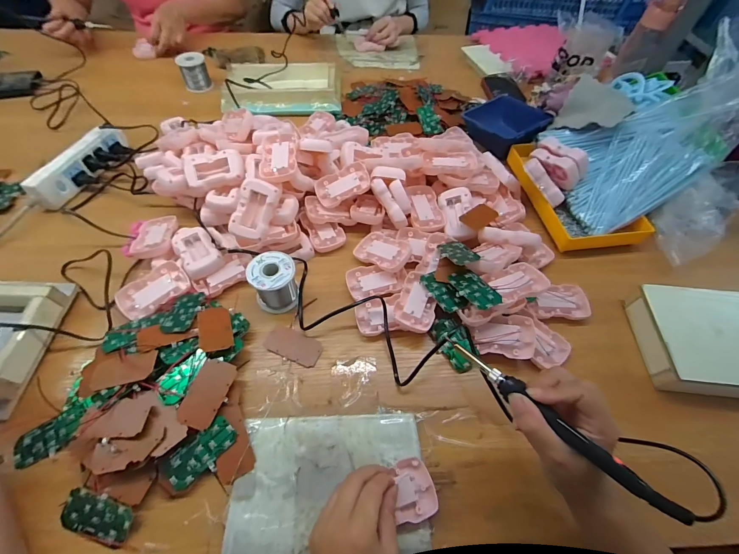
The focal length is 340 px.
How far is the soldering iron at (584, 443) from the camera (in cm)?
28.4
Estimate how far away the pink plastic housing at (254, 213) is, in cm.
48.6
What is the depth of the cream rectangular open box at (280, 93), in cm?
77.9
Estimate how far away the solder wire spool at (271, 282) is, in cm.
47.0
